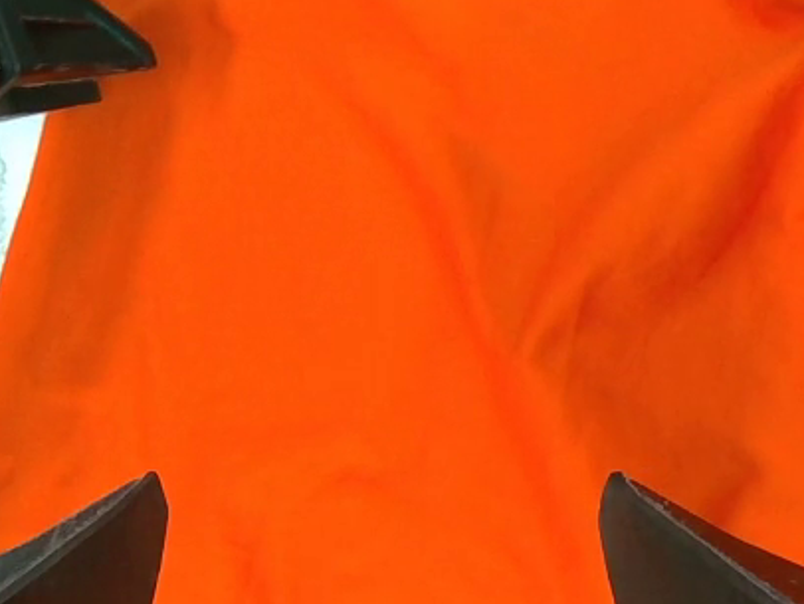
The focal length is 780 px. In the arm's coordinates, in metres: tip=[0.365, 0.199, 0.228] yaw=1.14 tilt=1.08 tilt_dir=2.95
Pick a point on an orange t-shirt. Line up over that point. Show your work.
Orange t-shirt: at (476, 212)
Where the gripper would land: (573, 509)
Gap right in the image ≈ -0.039 m
Gap up in the image ≈ 0.140 m
Image right, in the arm's axes = (cos(yaw), sin(yaw)) = (cos(1.14), sin(1.14)) = (0.418, 0.909)
Image up, in the arm's axes = (-sin(yaw), cos(yaw)) = (-0.909, 0.418)
Move = gap right · image right + gap up · image up = -0.039 · (0.418, 0.909) + 0.140 · (-0.909, 0.418) = (-0.144, 0.023) m
Target = tip + move = (0.365, 0.199) + (-0.144, 0.023) = (0.221, 0.222) m
Distance to move = √((-0.144)² + 0.023²) = 0.146 m
Already lined up (within 0.02 m)? 0.146 ≥ 0.02, so no
